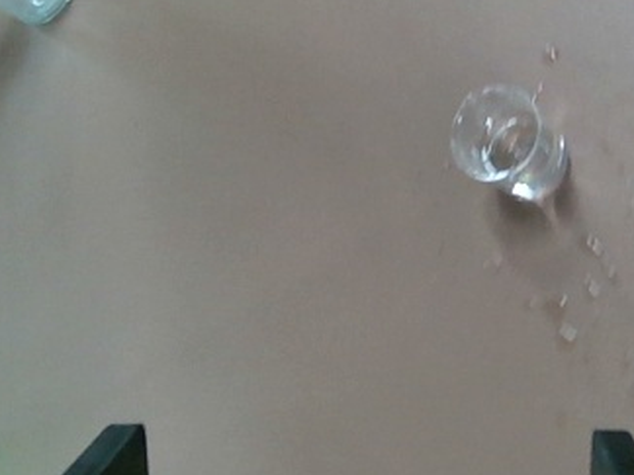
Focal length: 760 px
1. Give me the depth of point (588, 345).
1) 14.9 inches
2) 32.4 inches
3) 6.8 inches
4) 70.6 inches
1
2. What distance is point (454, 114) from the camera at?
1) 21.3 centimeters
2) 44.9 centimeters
2
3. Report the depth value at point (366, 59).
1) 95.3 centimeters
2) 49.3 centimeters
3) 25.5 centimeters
2
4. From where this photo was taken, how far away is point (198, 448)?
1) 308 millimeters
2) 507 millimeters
2
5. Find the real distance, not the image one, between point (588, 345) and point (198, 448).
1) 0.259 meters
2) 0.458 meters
1
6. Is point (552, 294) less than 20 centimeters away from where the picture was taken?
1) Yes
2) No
2
